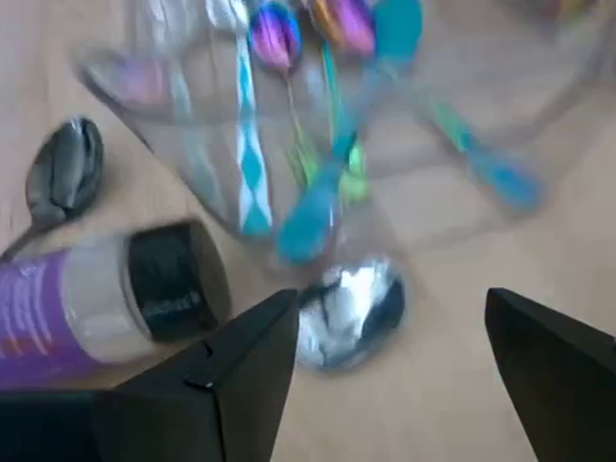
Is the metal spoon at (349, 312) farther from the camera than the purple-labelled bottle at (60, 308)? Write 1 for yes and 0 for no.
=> 1
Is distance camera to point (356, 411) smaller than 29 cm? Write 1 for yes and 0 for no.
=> 1
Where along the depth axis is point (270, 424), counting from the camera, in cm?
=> 8 cm
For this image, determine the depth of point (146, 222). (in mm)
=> 210 mm
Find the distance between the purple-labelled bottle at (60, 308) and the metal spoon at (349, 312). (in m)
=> 0.10 m
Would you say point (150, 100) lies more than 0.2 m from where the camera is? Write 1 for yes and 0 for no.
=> 1
